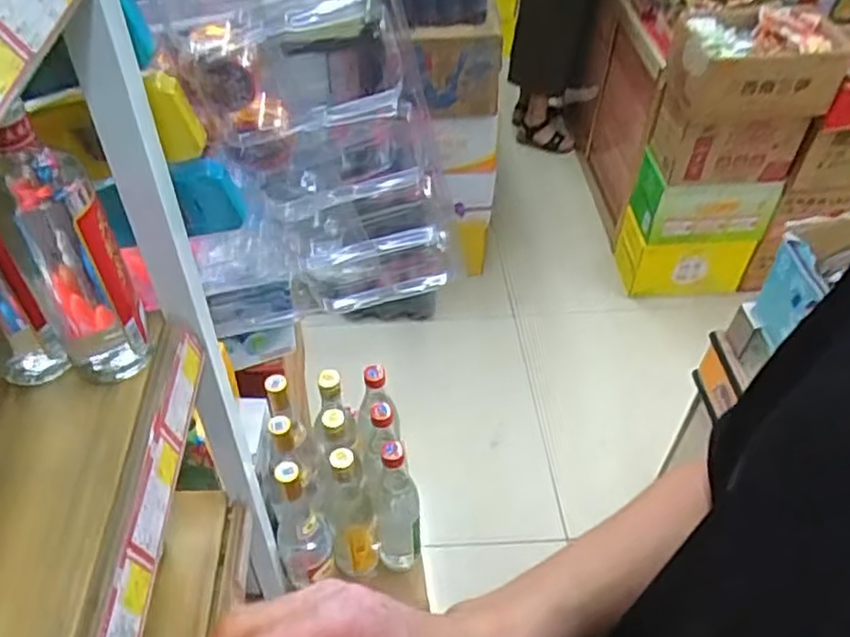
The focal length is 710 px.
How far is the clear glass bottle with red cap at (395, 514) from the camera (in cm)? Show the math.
Opposite edges: (398, 440), (398, 572)
Real span ≈ 18.3 cm
Apparent span = 572 - 440 = 132 px
Depth = focal length * real span / apparent span = 710 * 18.3 / 132 = 98.4 cm
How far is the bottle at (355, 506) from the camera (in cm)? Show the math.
Opposite edges: (340, 447), (361, 581)
Real span ≈ 18.7 cm
Apparent span = sqrt((361 - 340)^2 + (581 - 447)^2) = 136 px
Depth = focal length * real span / apparent span = 710 * 18.7 / 136 = 97.6 cm
